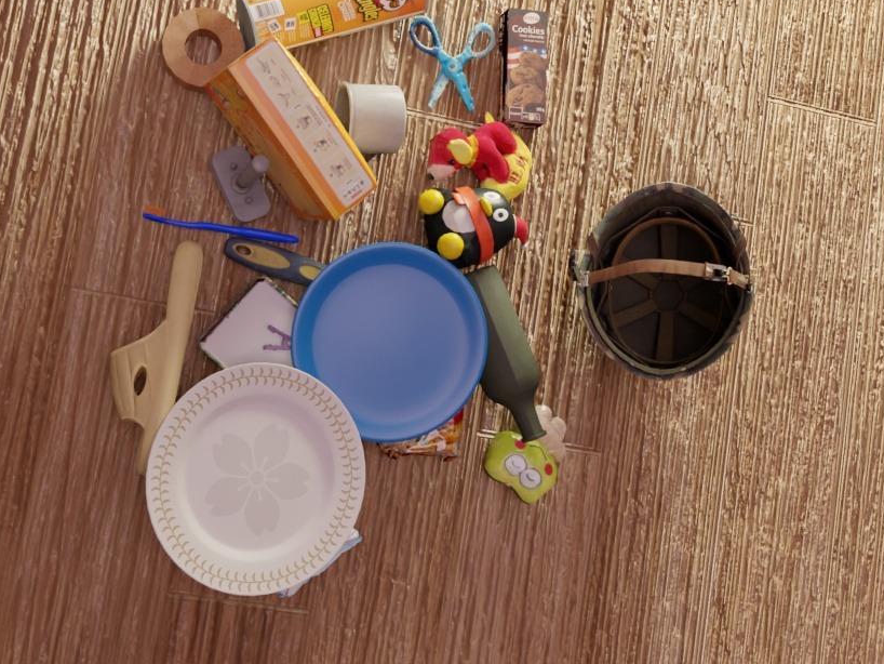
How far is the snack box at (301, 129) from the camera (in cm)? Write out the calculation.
Edges: (239, 57), (350, 209)
True size ≈ 20.8 cm
Apparent size = sqrt((350 - 239)^2 + (209 - 57)^2) = 188 px
Focal length ≈ 990 px
Depth = focal length * true size / apparent size = 990 * 20.8 / 188 = 109.5 cm
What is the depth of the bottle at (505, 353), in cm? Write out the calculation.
Edges: (500, 273), (523, 442)
True size ≈ 20.0 cm
Apparent size = sqrt((523 - 500)^2 + (442 - 273)^2) = 171 px
Depth = focal length * true size / apparent size = 990 * 20.0 / 171 = 115.8 cm
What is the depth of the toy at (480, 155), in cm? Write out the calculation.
Edges: (430, 141), (531, 167)
True size ≈ 12.5 cm
Apparent size = sqrt((531 - 430)^2 + (167 - 141)^2) = 104 px
Depth = focal length * true size / apparent size = 990 * 12.5 / 104 = 119.0 cm
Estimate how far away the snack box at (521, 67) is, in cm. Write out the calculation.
Edges: (523, 8), (523, 125)
True size ≈ 14.5 cm
Apparent size = 125 - 8 = 117 px
Depth = focal length * true size / apparent size = 990 * 14.5 / 117 = 122.7 cm
